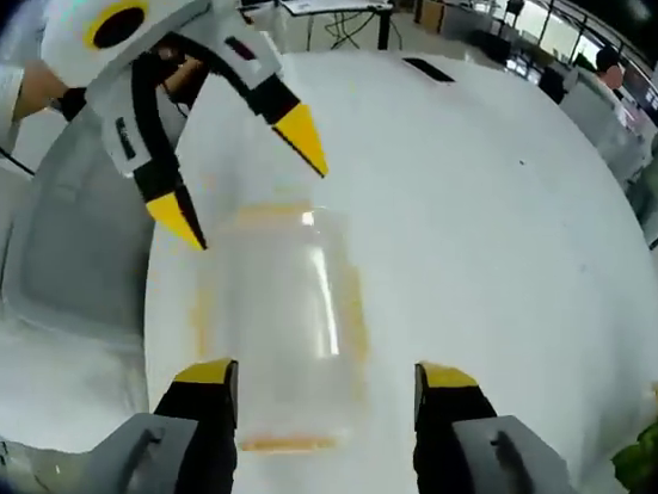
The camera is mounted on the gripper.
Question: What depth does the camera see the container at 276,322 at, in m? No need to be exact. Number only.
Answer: 0.22

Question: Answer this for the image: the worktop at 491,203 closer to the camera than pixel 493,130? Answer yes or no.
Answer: yes

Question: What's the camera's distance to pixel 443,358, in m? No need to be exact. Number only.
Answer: 0.21

